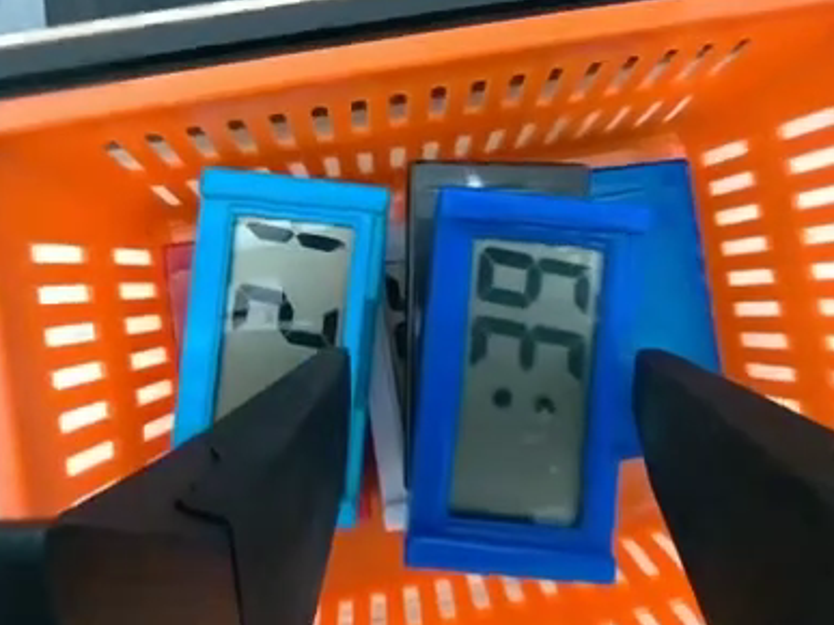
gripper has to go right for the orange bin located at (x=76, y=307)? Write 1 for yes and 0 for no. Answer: 0
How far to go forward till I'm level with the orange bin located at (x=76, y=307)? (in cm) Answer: 1.5
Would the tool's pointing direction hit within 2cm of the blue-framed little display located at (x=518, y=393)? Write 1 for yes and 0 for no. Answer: 1
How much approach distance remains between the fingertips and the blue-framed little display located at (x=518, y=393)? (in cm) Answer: 0.7
